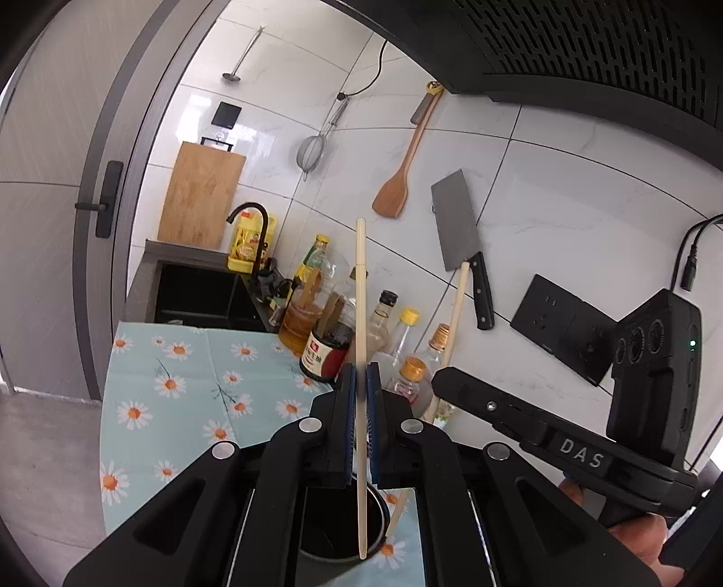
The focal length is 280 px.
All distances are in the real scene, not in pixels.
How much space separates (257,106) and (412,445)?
1.08 metres

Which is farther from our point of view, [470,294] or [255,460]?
[470,294]

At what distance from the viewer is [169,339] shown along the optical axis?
48.7 centimetres

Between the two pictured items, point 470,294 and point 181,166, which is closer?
point 470,294

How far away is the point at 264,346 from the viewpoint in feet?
2.08

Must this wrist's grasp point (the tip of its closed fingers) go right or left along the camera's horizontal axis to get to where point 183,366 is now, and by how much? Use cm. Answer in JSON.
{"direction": "left", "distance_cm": 34.4}

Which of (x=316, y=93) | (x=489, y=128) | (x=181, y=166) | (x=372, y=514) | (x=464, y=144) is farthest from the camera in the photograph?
(x=316, y=93)

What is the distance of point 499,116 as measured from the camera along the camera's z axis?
0.40 meters

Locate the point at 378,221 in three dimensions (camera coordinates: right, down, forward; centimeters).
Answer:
(3.5, -18.9, 63.8)

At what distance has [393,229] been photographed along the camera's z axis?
0.60 m

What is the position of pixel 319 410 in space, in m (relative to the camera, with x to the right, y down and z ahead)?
(-0.015, 0.037, 0.090)

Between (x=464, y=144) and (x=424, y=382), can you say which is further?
(x=464, y=144)

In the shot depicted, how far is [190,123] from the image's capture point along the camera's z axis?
0.66 meters

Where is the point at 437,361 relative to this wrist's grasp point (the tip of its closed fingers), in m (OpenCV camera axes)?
(0.120, 0.061, 0.303)

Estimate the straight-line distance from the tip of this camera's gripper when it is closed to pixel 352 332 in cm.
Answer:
43.8

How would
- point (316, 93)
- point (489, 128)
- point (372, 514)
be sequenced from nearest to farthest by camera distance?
point (372, 514), point (489, 128), point (316, 93)

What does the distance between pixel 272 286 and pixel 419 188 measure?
0.56 metres

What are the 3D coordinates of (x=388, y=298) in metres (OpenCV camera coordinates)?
(0.047, -0.006, 0.516)

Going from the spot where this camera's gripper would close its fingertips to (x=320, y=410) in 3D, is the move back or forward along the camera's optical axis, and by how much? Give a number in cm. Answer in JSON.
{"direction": "back", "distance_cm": 4.0}

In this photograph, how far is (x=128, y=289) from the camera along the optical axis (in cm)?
79.5

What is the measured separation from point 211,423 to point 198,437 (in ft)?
0.13

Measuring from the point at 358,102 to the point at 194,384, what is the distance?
0.94 meters

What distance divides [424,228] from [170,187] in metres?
0.84

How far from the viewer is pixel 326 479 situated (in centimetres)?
6.6

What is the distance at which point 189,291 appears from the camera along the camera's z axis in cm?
87.7

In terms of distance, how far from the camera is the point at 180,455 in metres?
0.28

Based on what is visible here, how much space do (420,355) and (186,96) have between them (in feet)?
3.45
